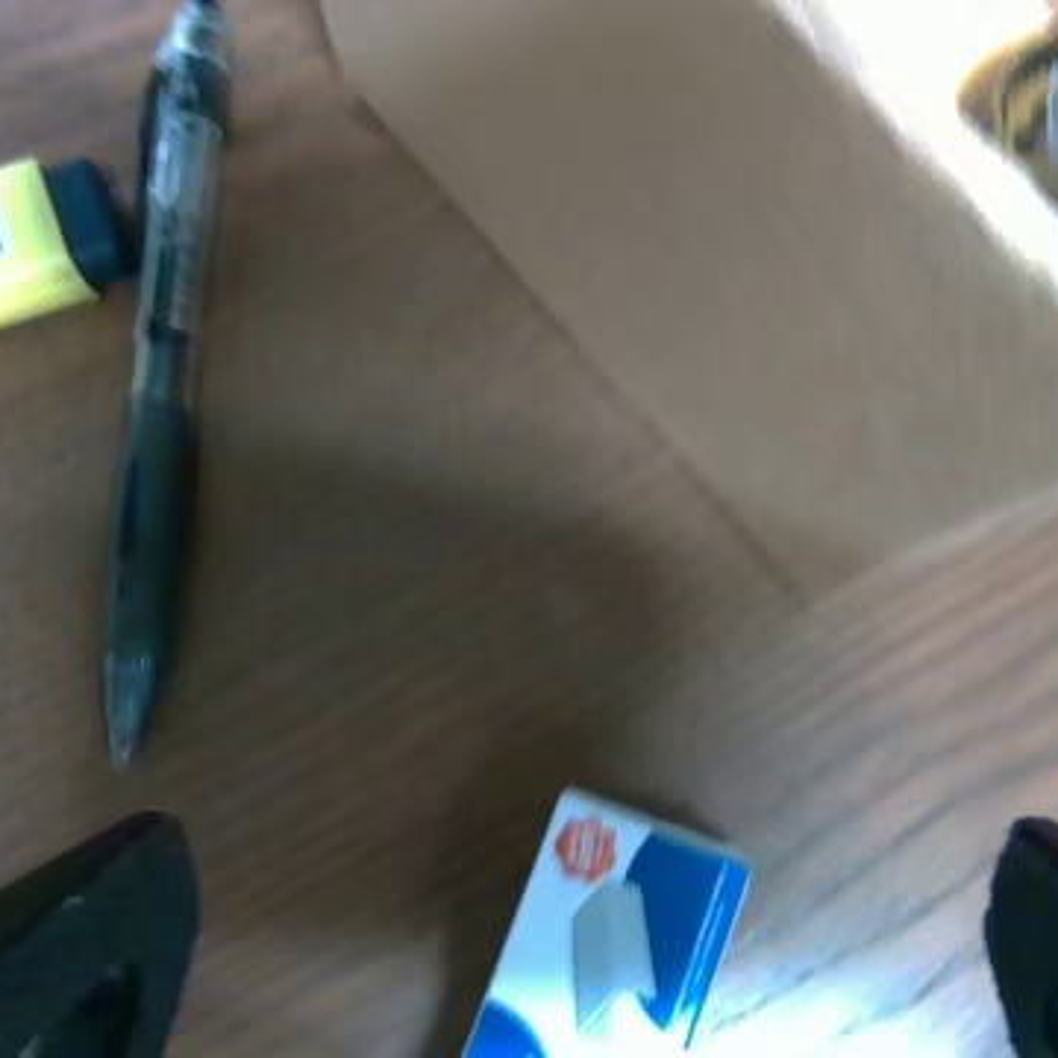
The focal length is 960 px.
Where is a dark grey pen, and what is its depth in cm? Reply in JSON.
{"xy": [183, 116], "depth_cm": 17.2}
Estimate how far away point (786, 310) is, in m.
0.107
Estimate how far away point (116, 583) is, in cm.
15.1
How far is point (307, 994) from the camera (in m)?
0.146
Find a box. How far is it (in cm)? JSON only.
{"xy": [633, 883], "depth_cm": 13.9}
